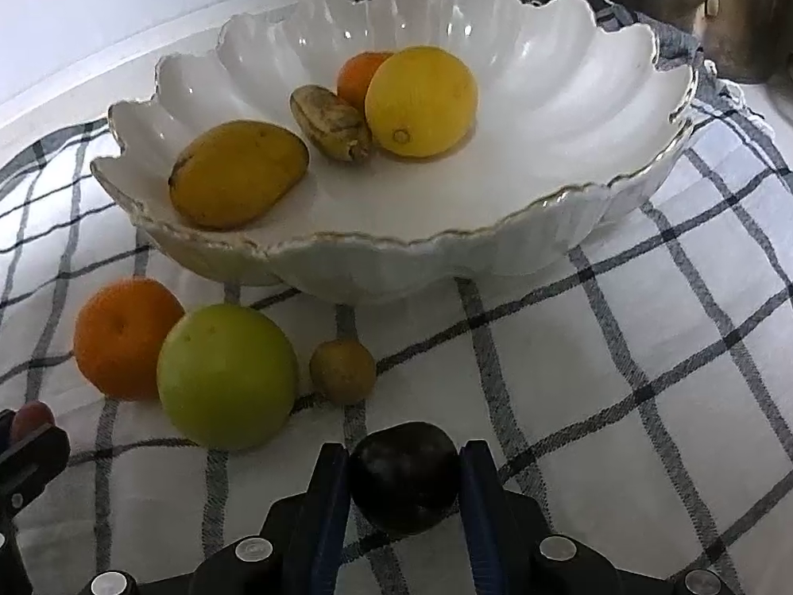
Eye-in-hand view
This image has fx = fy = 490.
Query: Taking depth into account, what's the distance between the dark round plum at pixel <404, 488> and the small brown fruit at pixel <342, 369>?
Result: 0.055 metres.
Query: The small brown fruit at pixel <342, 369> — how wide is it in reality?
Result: 0.022 metres.
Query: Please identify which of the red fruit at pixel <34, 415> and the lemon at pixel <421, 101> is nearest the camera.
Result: The red fruit.
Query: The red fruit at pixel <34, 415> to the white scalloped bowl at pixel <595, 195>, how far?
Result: 0.204 metres.
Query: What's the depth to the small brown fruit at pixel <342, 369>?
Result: 0.158 metres.
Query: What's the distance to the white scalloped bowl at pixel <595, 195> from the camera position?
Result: 0.121 metres.
